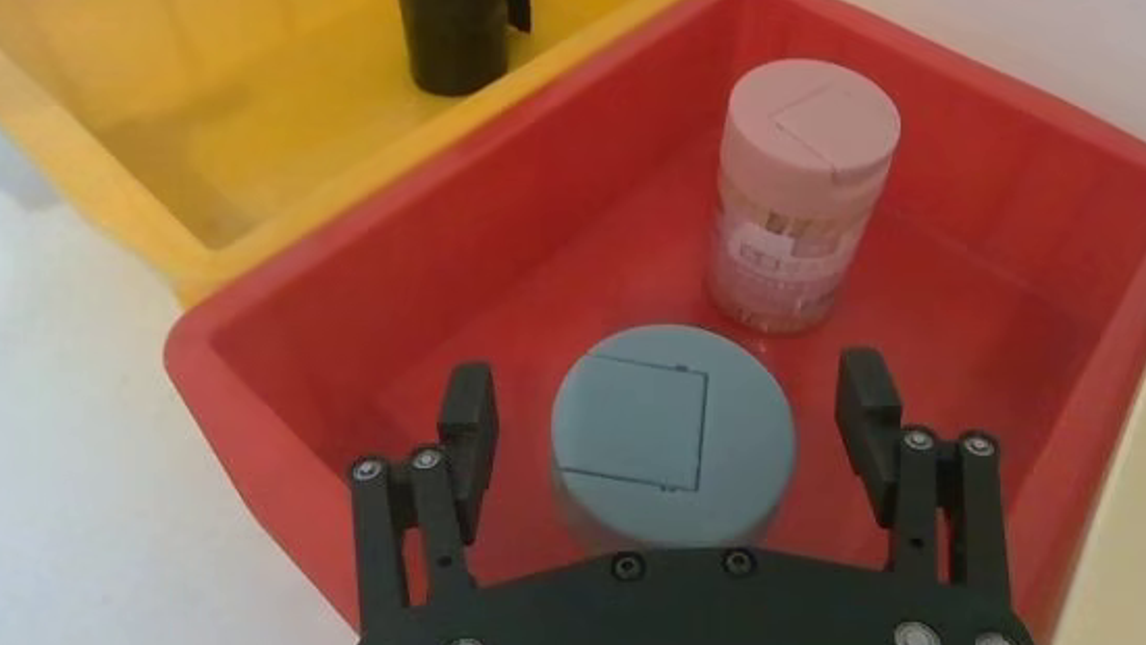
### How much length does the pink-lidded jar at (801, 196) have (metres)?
0.088 m

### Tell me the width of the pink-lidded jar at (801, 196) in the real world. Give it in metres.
0.046 m

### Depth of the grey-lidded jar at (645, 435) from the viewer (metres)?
0.160 m

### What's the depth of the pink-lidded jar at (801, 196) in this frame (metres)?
0.227 m

